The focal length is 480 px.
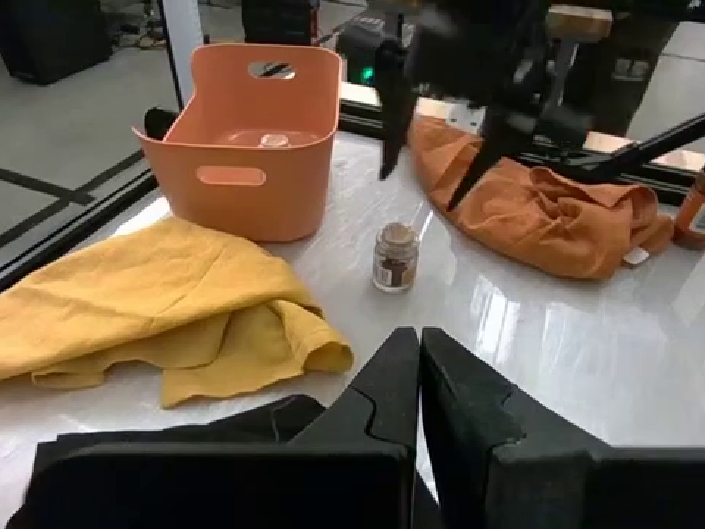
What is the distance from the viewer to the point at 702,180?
0.487 meters

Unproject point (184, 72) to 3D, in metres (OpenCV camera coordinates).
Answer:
(-0.826, -0.945, 2.392)

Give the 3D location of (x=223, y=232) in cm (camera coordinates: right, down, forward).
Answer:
(-11.6, -2.9, 44.0)

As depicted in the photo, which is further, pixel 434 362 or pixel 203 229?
pixel 203 229

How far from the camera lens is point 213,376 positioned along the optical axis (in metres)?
0.372

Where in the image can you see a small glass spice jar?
(397, 257)

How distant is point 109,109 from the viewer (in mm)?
2778

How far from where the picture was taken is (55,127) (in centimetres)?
257.6

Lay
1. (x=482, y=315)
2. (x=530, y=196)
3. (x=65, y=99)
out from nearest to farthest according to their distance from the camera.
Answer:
(x=482, y=315)
(x=530, y=196)
(x=65, y=99)

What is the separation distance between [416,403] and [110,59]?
13.064ft

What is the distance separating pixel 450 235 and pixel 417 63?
0.275 meters

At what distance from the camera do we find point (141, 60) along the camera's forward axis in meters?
3.380

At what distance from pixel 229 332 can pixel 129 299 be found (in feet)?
0.264

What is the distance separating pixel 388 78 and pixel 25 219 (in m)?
2.109

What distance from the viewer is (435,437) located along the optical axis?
0.085m

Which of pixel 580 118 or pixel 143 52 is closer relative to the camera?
pixel 580 118

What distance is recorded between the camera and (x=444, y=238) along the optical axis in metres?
0.521

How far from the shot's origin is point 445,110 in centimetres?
76.1
